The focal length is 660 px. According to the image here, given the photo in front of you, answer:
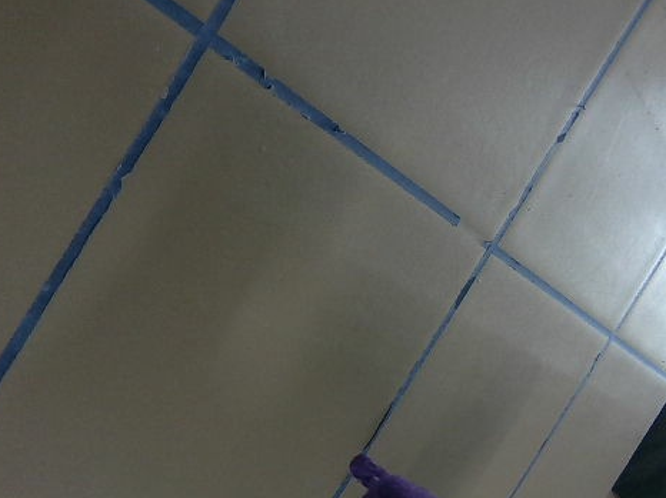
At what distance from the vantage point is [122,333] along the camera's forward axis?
18.38 inches

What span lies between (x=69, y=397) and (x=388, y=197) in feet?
0.945

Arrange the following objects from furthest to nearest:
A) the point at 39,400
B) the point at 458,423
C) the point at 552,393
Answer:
the point at 552,393 → the point at 458,423 → the point at 39,400

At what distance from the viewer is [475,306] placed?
2.357ft

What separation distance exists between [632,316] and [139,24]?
0.862 m

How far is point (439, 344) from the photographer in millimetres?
708

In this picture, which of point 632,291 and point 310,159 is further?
point 632,291

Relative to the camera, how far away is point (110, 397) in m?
0.483

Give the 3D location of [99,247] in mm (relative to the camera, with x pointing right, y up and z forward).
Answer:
(-148, 1, 430)

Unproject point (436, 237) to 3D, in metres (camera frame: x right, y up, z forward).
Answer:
(0.099, 0.011, 0.628)

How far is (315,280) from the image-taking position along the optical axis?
1.825 ft

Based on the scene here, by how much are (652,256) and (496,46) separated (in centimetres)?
53.1

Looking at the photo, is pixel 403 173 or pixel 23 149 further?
pixel 403 173

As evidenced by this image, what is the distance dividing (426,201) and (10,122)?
34.8cm

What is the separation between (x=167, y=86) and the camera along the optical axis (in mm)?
412

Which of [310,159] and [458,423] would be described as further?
[458,423]

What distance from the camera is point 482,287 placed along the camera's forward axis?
71.2 cm

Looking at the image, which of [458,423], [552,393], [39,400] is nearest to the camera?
[39,400]

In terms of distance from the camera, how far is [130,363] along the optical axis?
1.578 feet

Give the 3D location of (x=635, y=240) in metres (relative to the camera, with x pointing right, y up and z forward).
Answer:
(0.415, 0.012, 0.893)

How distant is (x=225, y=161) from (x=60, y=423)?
212 mm

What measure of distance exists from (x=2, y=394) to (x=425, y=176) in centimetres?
36.3

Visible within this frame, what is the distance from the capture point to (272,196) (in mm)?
494
